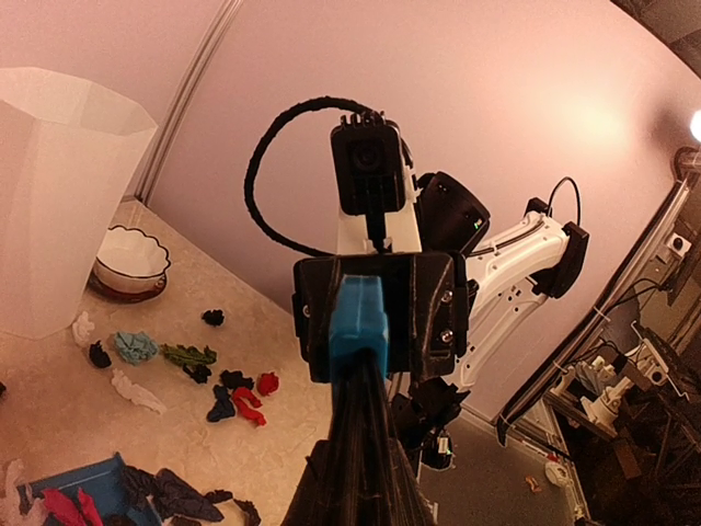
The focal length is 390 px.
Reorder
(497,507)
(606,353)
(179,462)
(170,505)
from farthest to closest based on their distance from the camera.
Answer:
(606,353), (497,507), (179,462), (170,505)

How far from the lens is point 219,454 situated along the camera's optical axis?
412 mm

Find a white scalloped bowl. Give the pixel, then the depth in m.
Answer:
(129,258), 0.591 m

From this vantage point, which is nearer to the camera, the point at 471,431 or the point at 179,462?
the point at 179,462

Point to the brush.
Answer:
[359,320]

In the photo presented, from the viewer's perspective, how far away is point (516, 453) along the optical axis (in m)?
0.74

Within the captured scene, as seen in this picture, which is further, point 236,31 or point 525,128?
point 236,31

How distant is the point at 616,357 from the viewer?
696 mm

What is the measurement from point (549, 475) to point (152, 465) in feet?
2.65

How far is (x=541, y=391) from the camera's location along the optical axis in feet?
2.46

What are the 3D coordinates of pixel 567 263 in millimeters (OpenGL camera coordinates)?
(276, 0, -442)

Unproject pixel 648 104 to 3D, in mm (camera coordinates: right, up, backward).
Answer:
(600, 320, -572)

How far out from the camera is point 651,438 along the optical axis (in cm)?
252.5

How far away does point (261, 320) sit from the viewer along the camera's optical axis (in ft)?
2.30

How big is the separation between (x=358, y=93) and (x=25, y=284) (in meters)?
0.65

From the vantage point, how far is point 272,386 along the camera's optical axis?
549 mm

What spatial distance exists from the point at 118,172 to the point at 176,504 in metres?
0.34

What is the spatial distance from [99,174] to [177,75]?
0.55 meters

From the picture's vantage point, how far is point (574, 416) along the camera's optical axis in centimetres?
111.1
